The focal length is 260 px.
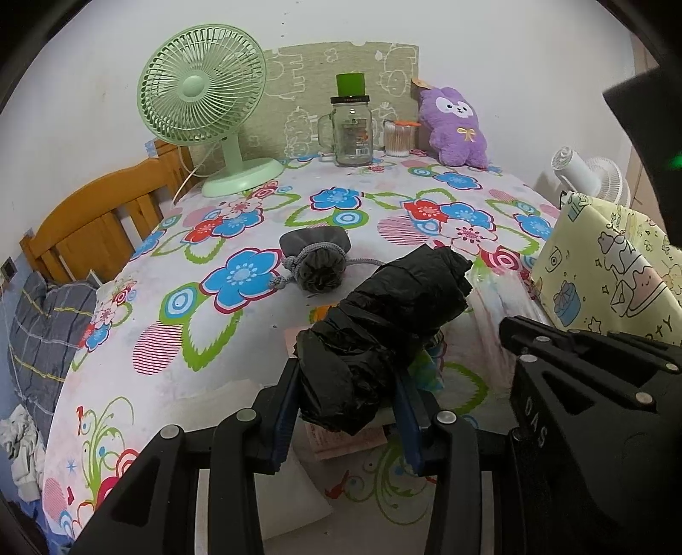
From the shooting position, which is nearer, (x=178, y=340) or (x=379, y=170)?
(x=178, y=340)

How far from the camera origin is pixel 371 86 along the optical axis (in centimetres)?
44.5

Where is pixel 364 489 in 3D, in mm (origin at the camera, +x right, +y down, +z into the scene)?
(10, 96, 107)

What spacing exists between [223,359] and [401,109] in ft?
2.033

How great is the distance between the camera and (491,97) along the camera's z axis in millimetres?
451

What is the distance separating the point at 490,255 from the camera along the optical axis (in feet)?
0.762

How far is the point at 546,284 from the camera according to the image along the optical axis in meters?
0.165

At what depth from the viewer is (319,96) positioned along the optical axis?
45.3 cm

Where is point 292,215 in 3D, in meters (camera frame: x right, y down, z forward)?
(-0.065, -0.104, 0.315)

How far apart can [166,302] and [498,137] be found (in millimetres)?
815

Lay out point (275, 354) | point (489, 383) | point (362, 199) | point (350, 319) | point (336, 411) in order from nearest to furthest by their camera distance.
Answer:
point (336, 411), point (350, 319), point (489, 383), point (275, 354), point (362, 199)

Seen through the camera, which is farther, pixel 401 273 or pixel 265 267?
pixel 265 267

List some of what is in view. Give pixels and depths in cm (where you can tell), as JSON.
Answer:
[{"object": "wooden headboard", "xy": [94, 214]}, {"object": "floral cloth", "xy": [171, 376], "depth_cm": 15.9}, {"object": "green desk fan", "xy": [200, 98], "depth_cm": 25.4}, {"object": "white fan", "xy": [588, 175]}, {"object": "grey drawstring pouch", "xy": [316, 261], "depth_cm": 18.8}, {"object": "purple plush", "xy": [454, 124], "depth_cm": 41.2}]

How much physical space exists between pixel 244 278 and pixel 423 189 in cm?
28.3

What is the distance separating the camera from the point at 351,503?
102 mm

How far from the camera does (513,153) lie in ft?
1.841

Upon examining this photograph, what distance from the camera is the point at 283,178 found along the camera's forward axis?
435 mm

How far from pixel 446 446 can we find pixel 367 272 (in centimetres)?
17.4
